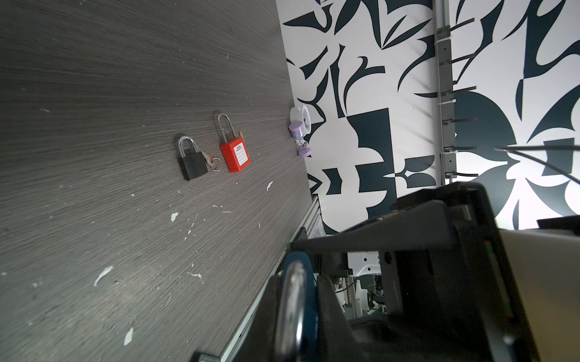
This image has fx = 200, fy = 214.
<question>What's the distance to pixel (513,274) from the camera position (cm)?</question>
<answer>10.0 centimetres.</answer>
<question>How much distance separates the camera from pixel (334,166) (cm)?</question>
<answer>75.6 centimetres.</answer>
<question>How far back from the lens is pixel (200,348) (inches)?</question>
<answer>9.8 inches.</answer>
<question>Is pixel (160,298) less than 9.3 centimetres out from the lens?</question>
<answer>No.</answer>
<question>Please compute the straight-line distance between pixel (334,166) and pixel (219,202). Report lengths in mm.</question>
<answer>521 millimetres.</answer>
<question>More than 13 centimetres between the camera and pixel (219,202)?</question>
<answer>Yes.</answer>
